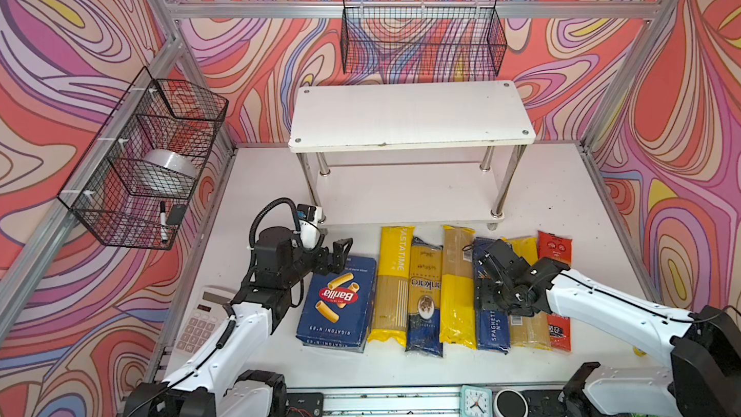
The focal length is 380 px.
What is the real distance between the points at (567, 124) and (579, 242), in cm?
43.4
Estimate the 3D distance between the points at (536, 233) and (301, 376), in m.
0.681
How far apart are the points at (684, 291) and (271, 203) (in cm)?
93.9
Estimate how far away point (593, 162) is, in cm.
126.4
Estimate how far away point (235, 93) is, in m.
1.121
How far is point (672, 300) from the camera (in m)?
0.917
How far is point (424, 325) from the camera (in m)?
0.837
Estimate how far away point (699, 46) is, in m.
0.829
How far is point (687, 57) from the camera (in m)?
0.865
